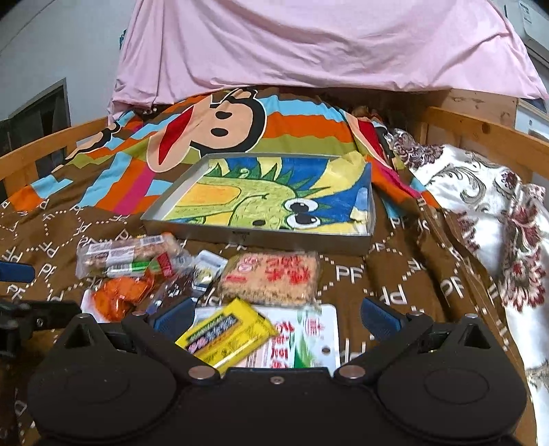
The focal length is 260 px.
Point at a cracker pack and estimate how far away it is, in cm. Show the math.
Location: (271, 278)
Opposite edges: (220, 276), (318, 279)
Size in pixels = sqrt((318 - 220)**2 + (279 - 276)**2) = 98 px
Physical size ~ 10.4 cm
Distance = focal length * physical size / size in pixels = 260 * 10.4 / 98 = 27.6 cm
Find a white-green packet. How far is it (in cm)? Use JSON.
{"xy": [302, 338], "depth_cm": 21.0}
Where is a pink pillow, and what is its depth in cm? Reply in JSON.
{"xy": [309, 45], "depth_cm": 59.9}
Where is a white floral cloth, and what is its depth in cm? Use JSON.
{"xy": [498, 213], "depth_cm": 26.9}
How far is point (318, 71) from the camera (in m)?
0.625
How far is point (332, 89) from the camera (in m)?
0.679
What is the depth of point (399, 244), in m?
0.307
